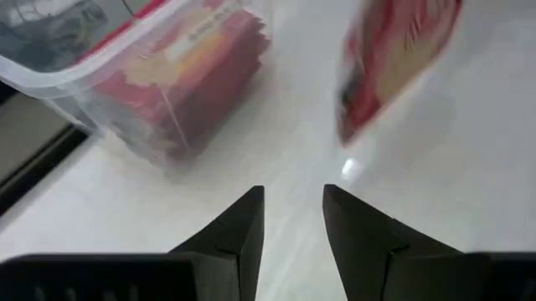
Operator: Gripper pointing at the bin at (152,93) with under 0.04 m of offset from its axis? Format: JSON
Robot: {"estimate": false}
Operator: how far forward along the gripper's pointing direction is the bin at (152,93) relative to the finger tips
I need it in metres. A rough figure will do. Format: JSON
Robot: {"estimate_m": 0.11}
